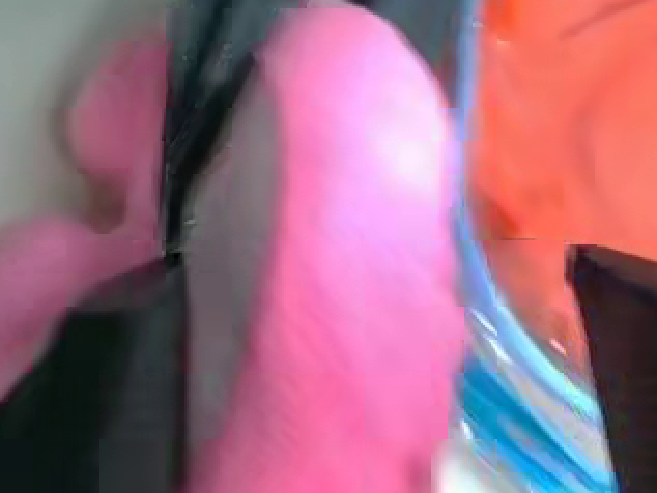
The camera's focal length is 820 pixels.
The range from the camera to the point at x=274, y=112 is 84mm.
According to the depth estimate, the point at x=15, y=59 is 158mm from the camera.
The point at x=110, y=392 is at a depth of 67mm.
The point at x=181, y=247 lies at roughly 92mm from the camera.
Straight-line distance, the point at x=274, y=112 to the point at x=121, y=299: 24mm.
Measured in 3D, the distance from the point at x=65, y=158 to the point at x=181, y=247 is 71mm.
